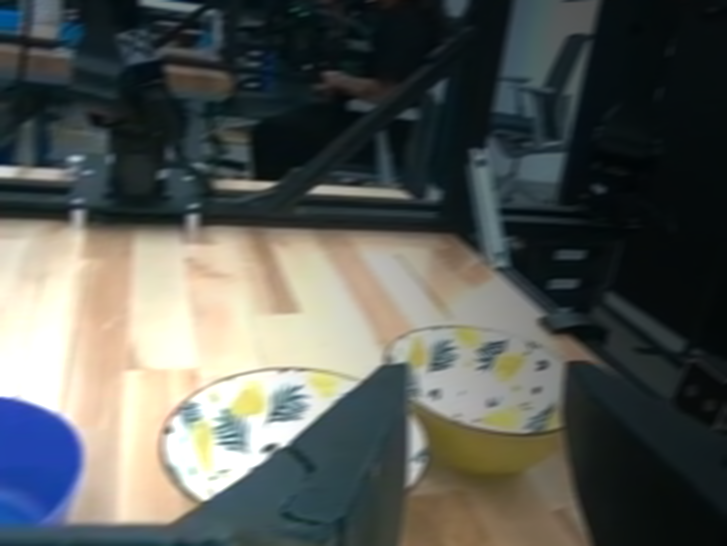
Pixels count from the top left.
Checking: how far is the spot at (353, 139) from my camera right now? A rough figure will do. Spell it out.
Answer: seventy-five centimetres
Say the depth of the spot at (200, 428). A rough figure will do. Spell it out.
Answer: thirty-three centimetres
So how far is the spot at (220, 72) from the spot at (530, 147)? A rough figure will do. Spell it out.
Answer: one hundred ninety-two centimetres
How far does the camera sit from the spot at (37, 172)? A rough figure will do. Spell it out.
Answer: eighty-two centimetres
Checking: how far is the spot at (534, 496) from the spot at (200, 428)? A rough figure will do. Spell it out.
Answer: nineteen centimetres
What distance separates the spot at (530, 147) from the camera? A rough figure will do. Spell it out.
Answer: three hundred forty-four centimetres
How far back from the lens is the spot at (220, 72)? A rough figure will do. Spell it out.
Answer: two hundred five centimetres
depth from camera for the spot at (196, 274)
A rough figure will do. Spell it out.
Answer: sixty-two centimetres
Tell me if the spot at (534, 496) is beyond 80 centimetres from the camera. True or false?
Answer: false
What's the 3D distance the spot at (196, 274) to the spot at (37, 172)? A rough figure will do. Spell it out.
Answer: thirty-three centimetres
